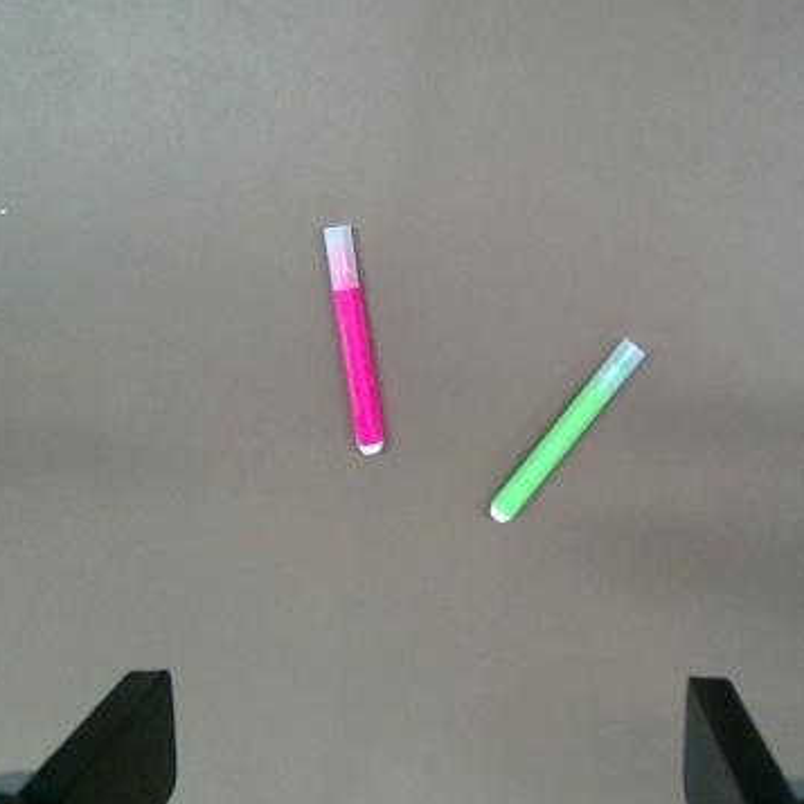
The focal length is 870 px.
- In standard image pixel coordinates, would the check x(the magenta-pink pen at (359, 356)) > x(the light green pen at (622, 361)) pass?
- no
- To slide the light green pen at (622, 361) horizontally in the image until it touches the magenta-pink pen at (359, 356), which way does the light green pen at (622, 361) move, left or right?
- left
